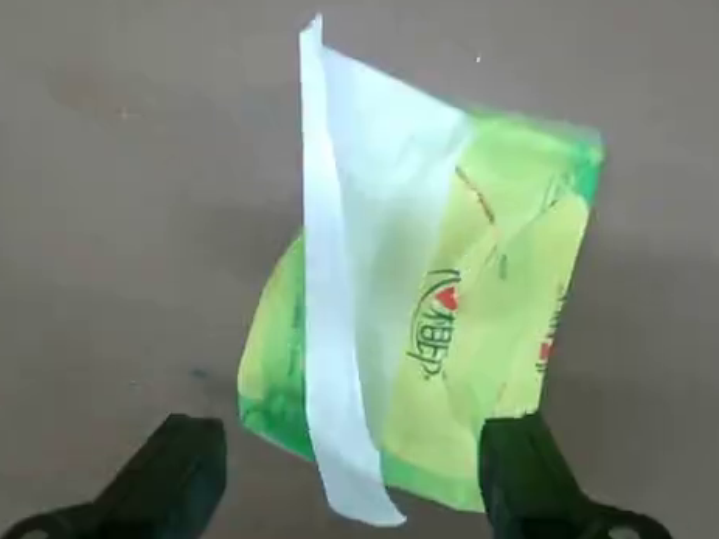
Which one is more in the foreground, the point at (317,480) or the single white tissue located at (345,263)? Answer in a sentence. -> It looks like the single white tissue located at (345,263) is nearer.
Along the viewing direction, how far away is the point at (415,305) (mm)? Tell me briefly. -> Maybe 179 millimeters.
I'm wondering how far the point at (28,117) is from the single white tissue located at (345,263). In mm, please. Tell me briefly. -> Straight line: 173 millimeters.
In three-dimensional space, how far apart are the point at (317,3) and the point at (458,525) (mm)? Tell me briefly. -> About 226 millimeters, straight-line.
